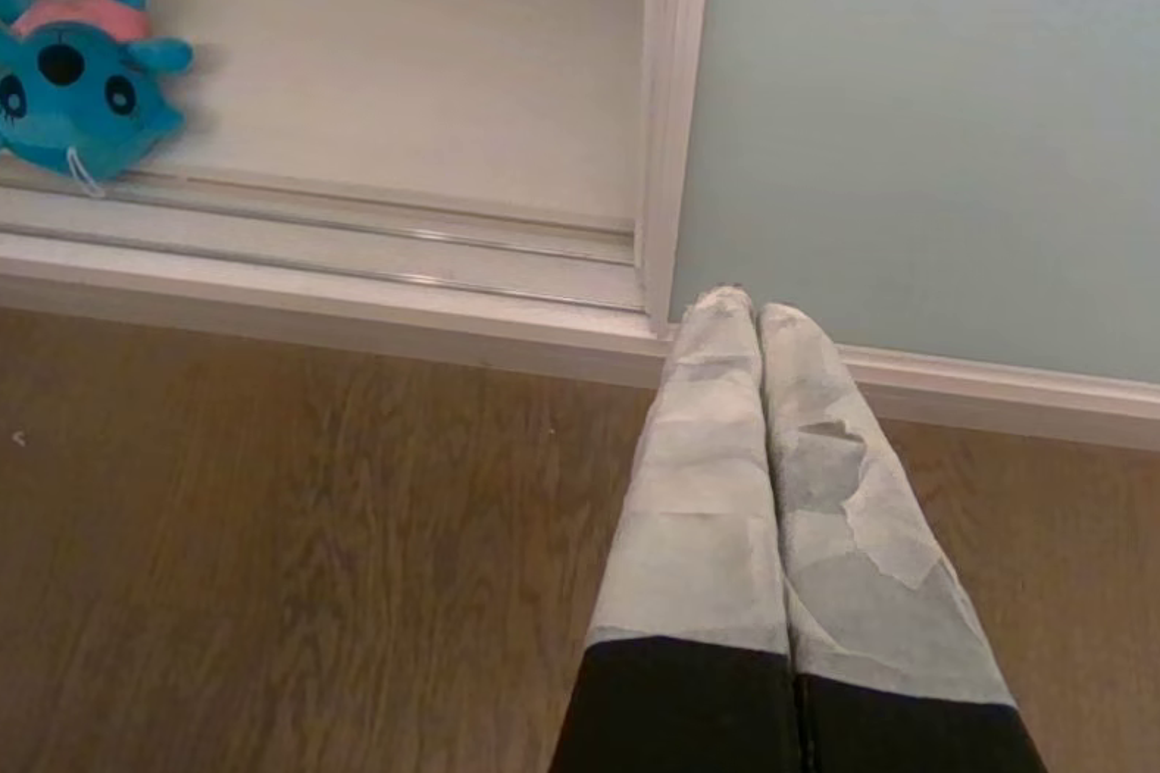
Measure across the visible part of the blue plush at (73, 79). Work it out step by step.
True size: about 11.3 cm
Endpoints: (45, 167), (92, 23)
Apparent size = sqrt((92 - 45)^2 + (167 - 23)^2) = 151 px
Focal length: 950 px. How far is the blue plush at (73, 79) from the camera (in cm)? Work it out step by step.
Distance = focal length * true size / apparent size = 950 * 11.3 / 151 = 71.1 cm
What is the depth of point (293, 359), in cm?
78.3
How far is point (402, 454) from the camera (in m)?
0.75
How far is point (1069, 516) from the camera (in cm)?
81.7
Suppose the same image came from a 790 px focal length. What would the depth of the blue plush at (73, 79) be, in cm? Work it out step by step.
Distance = focal length * true size / apparent size = 790 * 11.3 / 151 = 59.1 cm
